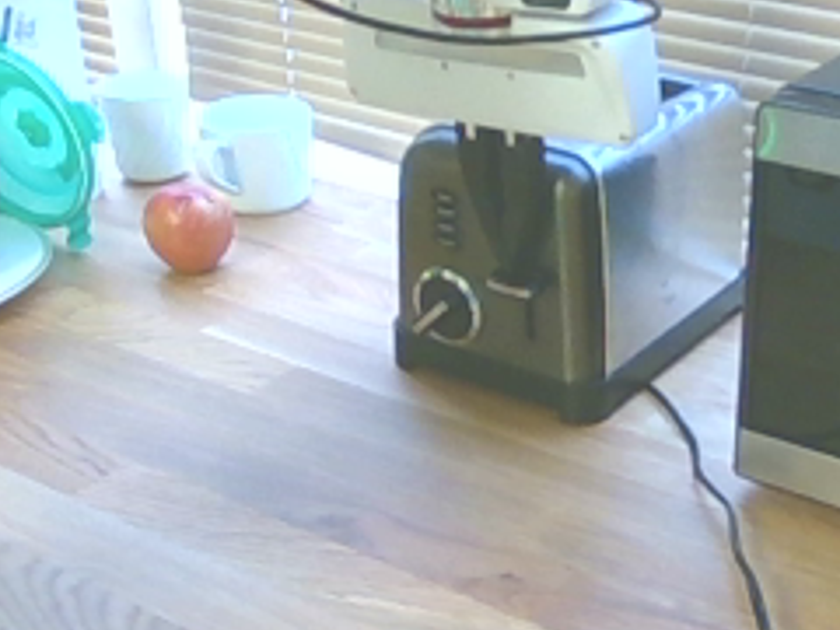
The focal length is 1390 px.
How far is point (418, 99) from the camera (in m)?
0.82
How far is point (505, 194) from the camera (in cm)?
83.7
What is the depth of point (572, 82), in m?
0.76
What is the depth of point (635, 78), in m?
0.74
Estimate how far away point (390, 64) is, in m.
0.82
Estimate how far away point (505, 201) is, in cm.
83.9
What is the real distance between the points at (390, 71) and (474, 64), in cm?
6.3
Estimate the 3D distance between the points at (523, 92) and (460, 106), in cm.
4.7
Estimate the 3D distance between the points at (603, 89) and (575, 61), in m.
0.02
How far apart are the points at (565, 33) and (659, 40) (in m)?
0.05
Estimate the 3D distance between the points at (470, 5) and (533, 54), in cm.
4.6
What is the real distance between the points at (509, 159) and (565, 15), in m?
0.11
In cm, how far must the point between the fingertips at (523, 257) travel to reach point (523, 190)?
5.6
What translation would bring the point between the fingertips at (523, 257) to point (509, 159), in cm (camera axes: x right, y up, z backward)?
-0.5, 5.2, 5.1
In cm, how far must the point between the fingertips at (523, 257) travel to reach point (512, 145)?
8.3
